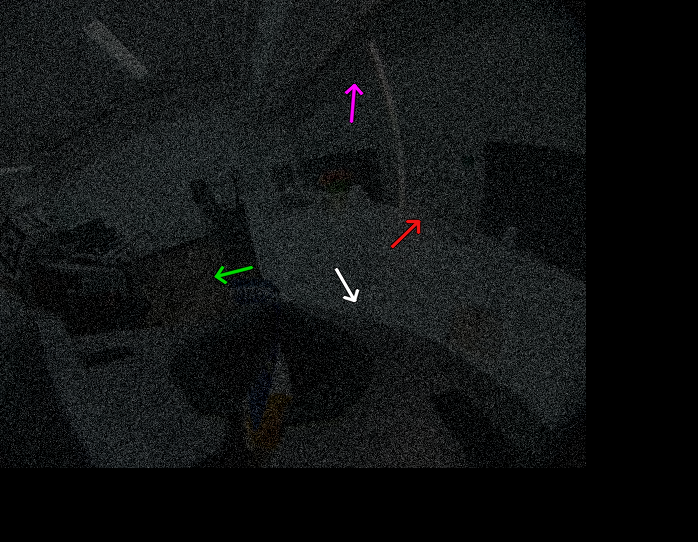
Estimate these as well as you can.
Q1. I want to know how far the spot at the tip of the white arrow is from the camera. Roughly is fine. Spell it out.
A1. Twenty-nine centimetres.

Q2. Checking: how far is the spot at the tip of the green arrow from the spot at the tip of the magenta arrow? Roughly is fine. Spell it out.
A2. Two hundred twenty-five centimetres.

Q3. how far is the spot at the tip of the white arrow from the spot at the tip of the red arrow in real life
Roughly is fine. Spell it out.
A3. Twenty-nine centimetres.

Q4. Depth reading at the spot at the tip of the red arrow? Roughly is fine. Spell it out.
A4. Thirty-eight centimetres.

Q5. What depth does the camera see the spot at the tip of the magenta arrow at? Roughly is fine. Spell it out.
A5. Seventy-seven centimetres.

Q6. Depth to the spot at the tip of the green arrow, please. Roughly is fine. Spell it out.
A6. One hundred eighty-one centimetres.

